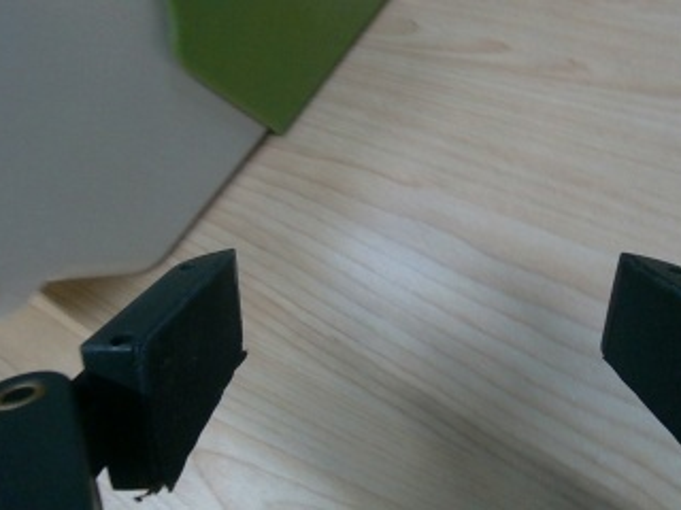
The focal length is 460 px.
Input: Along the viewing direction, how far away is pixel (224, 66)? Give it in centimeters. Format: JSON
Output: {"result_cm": 17.0}
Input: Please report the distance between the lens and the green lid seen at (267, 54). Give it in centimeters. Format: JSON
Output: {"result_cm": 18.6}
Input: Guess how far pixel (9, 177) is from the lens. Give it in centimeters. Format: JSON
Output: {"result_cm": 13.1}
